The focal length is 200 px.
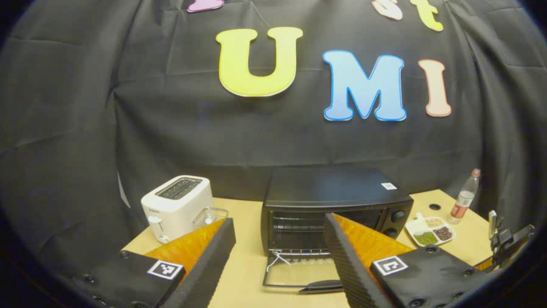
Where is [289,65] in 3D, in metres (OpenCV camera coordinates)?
(0.058, -0.358, 0.637)

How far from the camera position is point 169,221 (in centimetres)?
39.0

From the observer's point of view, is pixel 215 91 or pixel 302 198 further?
pixel 215 91

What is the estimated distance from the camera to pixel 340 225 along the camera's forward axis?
127 mm

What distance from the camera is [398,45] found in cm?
58.6

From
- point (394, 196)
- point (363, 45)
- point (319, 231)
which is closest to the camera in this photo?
point (394, 196)

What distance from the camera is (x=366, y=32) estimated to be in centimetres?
58.7

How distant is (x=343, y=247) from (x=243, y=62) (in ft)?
2.331

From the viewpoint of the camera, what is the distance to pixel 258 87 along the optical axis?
2.166 feet

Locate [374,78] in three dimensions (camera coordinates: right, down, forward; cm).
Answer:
(38.8, -31.4, 62.1)

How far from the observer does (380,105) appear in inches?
25.56

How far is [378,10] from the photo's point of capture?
54.8 centimetres

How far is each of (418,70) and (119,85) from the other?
1339mm

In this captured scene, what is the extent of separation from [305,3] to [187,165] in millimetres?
913

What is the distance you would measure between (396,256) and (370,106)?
2.331 ft

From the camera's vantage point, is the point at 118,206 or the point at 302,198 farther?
the point at 118,206

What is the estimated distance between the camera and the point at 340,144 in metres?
0.698

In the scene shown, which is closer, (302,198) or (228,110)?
(302,198)

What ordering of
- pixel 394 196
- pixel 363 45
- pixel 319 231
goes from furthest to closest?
pixel 363 45 → pixel 319 231 → pixel 394 196

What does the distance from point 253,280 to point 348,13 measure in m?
1.072

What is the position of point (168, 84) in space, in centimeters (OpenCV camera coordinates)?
(-42.3, -30.3, 65.1)

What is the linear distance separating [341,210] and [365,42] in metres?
0.712

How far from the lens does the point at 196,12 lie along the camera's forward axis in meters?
0.580
